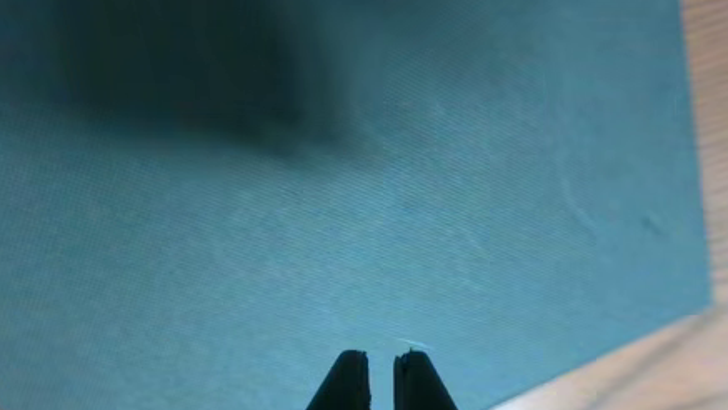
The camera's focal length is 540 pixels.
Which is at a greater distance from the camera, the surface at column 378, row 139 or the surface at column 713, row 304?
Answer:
surface at column 713, row 304
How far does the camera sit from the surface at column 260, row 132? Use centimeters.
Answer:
12.9
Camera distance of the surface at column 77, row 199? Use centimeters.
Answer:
12.7
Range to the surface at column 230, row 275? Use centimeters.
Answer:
13.9
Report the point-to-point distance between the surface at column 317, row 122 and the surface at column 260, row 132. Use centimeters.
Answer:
1.4
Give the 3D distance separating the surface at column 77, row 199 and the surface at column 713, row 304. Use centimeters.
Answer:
30.8
